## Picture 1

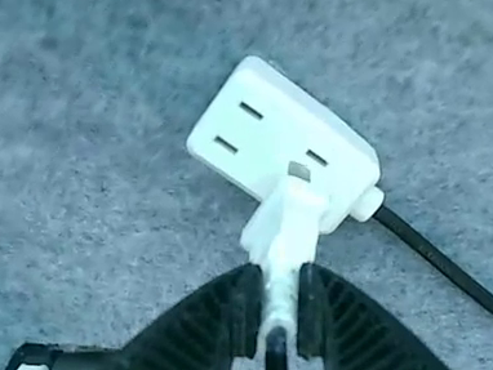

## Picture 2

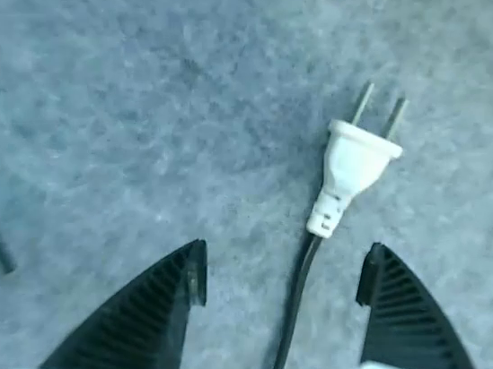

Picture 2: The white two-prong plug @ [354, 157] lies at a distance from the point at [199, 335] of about 8.5 cm.
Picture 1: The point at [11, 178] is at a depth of 19.4 cm.
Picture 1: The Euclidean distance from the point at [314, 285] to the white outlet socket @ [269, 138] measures 4.7 cm.
